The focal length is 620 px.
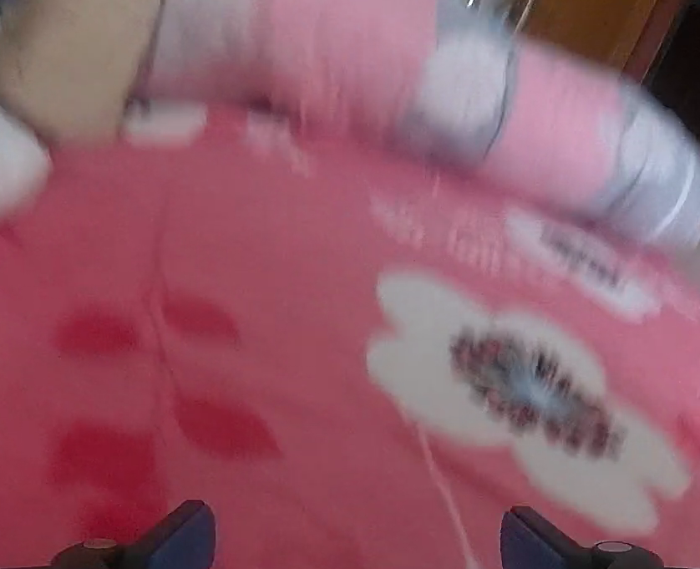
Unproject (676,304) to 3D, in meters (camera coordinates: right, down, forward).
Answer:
(0.437, 0.016, 0.761)

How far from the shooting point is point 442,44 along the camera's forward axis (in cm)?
67.1

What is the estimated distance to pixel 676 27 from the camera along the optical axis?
241.8cm

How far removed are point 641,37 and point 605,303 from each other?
2.353 metres

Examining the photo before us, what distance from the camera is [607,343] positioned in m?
0.540

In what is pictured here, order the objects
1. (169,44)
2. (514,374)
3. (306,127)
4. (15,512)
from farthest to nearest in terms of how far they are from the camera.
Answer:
(306,127) > (169,44) > (514,374) > (15,512)

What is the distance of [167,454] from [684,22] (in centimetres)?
298.6

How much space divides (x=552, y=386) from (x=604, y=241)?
1.737 ft

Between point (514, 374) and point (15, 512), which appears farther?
point (514, 374)

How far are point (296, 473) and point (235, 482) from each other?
0.030 m

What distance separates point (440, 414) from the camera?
1.129 feet

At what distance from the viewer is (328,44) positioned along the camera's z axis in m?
0.621

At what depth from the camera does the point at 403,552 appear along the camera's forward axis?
24.4 centimetres

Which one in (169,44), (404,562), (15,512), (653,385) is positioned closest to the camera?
(15,512)

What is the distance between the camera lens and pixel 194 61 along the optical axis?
1.960ft

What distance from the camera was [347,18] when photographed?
61.7 centimetres

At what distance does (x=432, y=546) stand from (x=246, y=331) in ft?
0.530

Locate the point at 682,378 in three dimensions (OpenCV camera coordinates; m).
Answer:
(0.323, 0.083, 0.543)

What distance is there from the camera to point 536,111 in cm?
74.1

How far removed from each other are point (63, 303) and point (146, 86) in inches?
14.29

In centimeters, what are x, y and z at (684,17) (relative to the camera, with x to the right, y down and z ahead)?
(150.7, -128.1, 239.7)

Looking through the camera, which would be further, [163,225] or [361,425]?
[163,225]

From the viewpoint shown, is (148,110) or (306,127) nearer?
(148,110)
